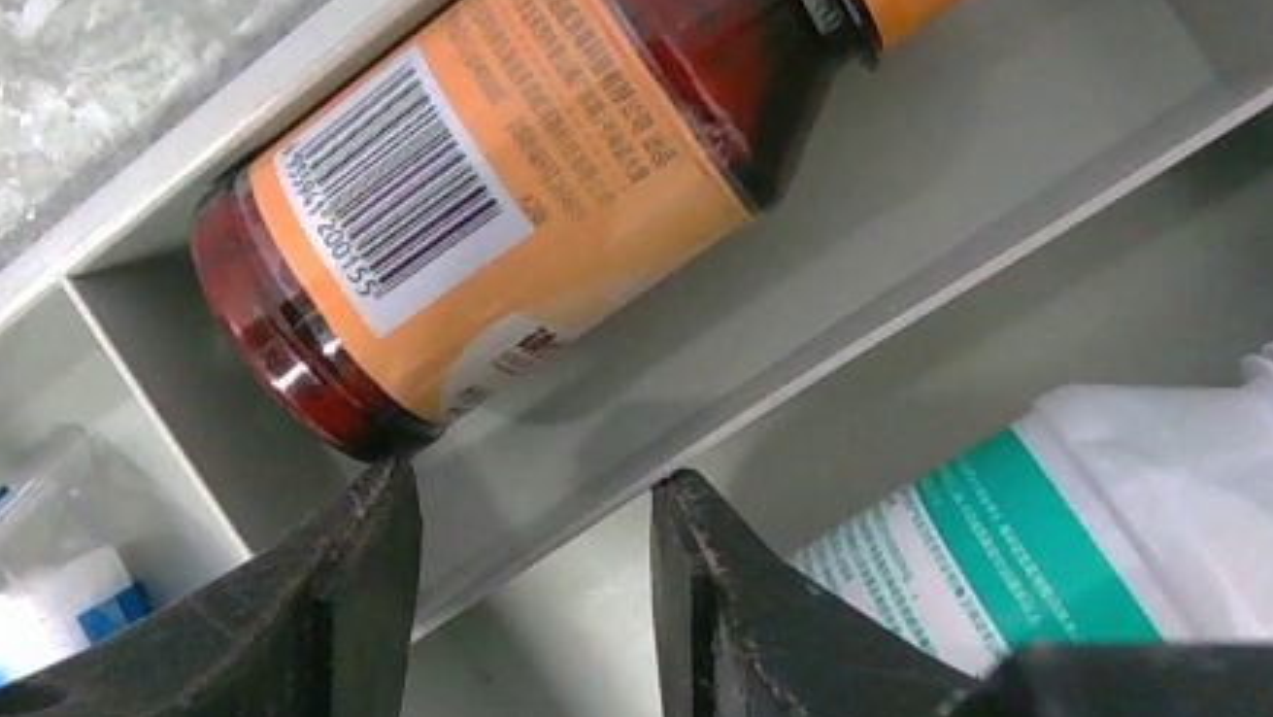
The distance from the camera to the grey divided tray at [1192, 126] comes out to 14 cm.
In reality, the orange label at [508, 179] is 5 cm wide.
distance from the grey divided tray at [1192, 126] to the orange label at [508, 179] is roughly 8 cm
